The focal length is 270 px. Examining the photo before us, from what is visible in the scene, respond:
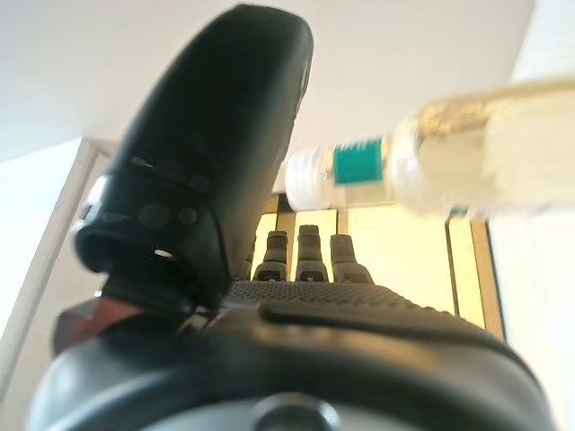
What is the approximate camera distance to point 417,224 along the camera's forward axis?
61.5 cm

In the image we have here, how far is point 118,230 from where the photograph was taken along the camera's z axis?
0.049m

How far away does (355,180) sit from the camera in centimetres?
14.8

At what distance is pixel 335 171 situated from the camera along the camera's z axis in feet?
0.496

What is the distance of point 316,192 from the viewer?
15.8 centimetres

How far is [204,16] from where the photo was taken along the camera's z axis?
313 millimetres

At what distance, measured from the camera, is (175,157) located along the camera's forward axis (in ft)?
0.177

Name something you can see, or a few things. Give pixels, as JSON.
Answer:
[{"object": "bottle", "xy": [466, 152]}]

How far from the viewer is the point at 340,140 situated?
1.598 ft
